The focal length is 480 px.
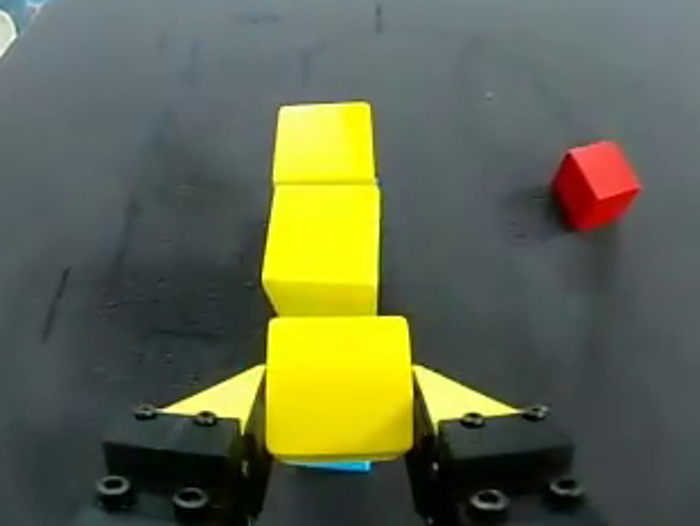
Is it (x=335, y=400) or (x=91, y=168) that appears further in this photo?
(x=91, y=168)

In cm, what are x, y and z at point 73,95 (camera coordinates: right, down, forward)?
(-20.2, -11.5, 28.8)

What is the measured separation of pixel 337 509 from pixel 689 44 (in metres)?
0.420

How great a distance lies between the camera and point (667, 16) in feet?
1.022

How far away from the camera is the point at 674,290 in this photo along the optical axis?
20.6cm

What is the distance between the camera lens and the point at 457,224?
9.09 inches

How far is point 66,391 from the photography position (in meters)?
0.197

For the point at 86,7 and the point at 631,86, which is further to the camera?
the point at 86,7

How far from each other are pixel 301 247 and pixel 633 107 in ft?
0.851

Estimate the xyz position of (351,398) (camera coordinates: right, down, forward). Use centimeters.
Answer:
(0.0, 2.9, 9.9)

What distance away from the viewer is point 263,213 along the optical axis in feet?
0.779

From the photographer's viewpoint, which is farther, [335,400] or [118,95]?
[118,95]

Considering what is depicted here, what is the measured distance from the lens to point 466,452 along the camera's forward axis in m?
0.073

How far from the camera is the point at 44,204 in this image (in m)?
0.246

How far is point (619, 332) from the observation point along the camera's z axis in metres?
0.200

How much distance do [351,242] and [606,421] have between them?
14.8cm

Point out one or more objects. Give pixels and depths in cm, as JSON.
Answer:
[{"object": "yellow cube", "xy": [337, 373], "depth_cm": 10.2}]

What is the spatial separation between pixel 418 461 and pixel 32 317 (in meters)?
0.218
